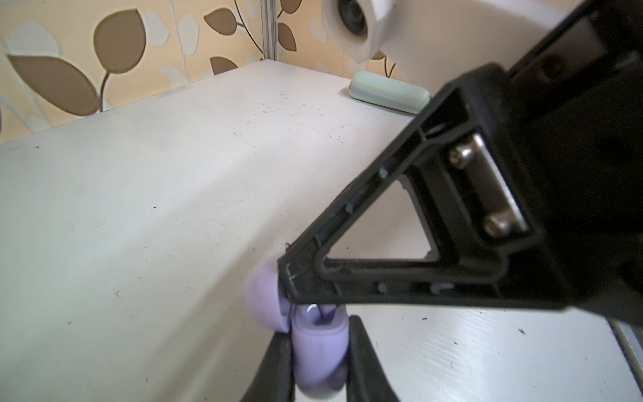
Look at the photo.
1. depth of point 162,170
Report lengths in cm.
about 29.1 cm
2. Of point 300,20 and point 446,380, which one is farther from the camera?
point 300,20
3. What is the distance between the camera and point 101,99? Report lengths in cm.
about 40.4 cm
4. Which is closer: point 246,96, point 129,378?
point 129,378
